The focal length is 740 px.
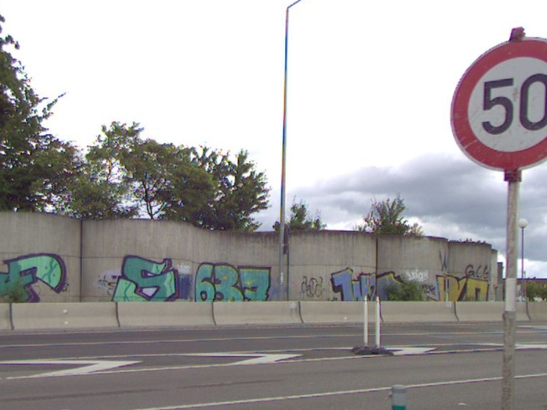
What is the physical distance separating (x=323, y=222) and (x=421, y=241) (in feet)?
15.7

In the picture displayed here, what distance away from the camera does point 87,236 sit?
28.7m

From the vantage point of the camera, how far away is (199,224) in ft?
108

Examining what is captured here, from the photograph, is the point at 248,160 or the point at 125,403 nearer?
the point at 125,403

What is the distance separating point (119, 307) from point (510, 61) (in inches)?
819

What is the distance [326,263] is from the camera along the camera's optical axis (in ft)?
109

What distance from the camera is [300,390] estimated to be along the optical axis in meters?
10.3

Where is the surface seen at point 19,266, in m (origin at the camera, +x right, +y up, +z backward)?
(-9.45, -2.16, -26.34)

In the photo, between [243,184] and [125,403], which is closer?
[125,403]

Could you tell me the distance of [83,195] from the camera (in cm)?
2790

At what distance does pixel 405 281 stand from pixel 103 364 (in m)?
24.5

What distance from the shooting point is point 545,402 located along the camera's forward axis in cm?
1009

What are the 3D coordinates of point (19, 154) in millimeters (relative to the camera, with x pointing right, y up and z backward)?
(-10473, 2069, -29586)

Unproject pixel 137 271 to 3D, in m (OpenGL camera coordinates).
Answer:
(-5.40, -2.49, -28.56)

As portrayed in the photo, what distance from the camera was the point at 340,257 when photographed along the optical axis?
33.5m

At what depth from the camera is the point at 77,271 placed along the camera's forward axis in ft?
94.1

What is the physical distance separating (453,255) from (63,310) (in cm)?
2312

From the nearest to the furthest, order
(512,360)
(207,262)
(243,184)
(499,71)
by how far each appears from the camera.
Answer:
(499,71)
(512,360)
(207,262)
(243,184)

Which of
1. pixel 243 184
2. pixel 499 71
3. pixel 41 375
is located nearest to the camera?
pixel 499 71

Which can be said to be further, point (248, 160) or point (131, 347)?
point (248, 160)

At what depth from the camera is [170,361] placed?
43.0ft

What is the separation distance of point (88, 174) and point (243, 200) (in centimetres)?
1262

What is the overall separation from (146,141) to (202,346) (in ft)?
52.1
